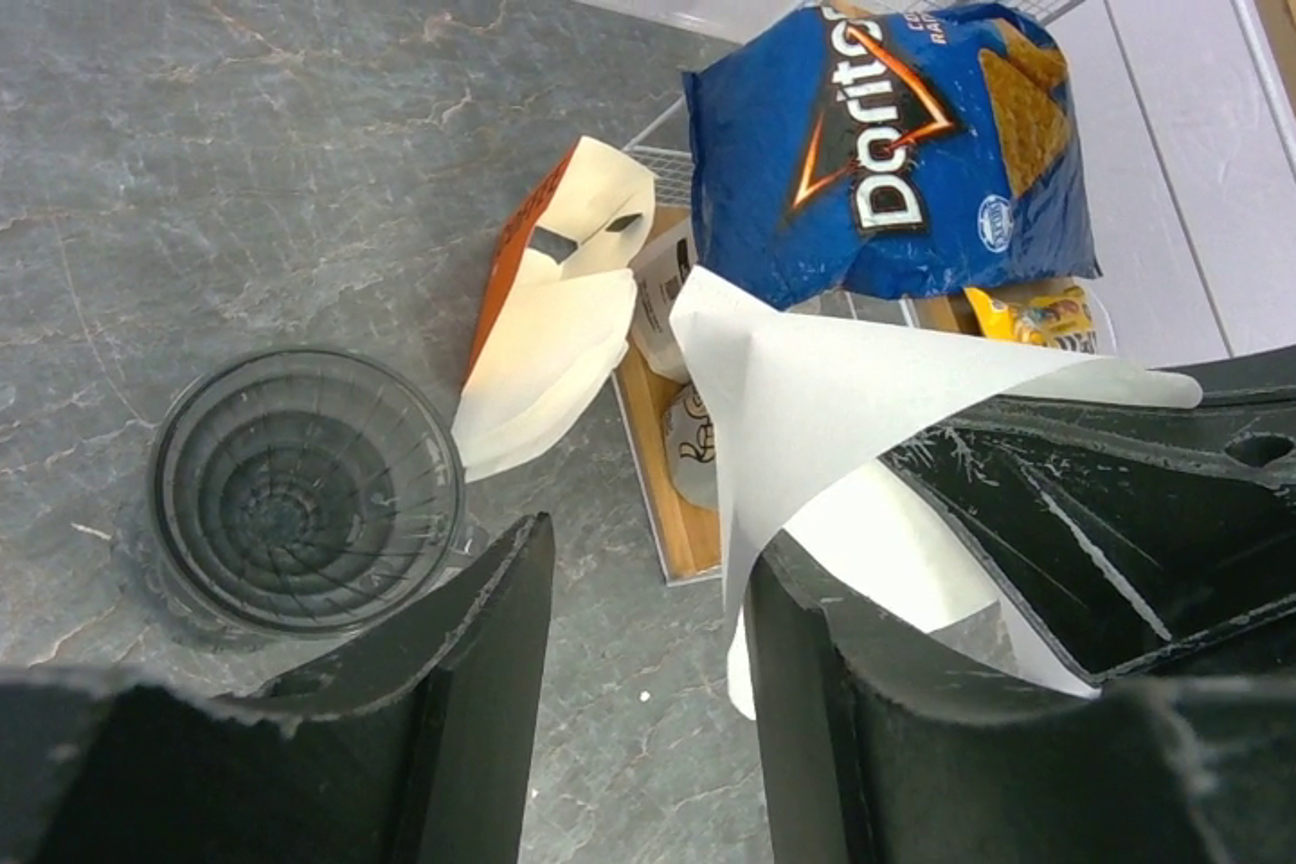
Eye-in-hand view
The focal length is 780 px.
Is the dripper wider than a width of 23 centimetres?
No.
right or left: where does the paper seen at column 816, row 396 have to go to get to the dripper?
Left.
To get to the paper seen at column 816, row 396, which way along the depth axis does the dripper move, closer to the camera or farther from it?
Closer.
